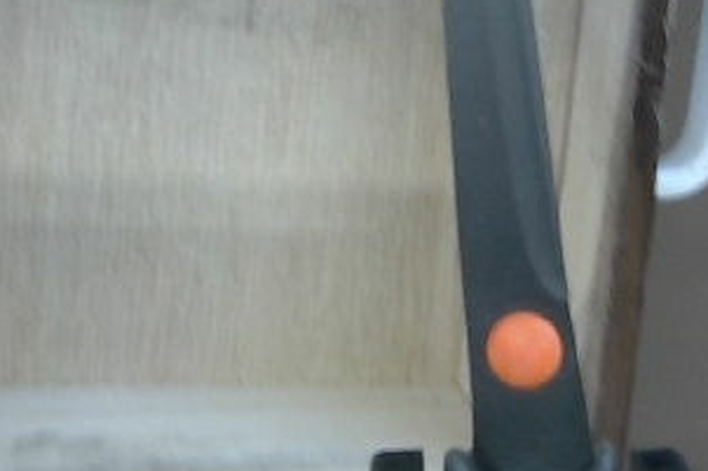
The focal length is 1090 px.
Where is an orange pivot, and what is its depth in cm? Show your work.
Position in the image: (526, 352)
Endpoints: (486, 349), (563, 349)
Size in pixels = 563 − 486 = 77 px
Actual size ≈ 1.0 cm
Depth = focal length × actual size / size in pixels = 1090 × 1.0 / 77 = 14.2 cm
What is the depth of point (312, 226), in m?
0.292
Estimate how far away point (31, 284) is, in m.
0.275
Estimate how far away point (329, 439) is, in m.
0.269
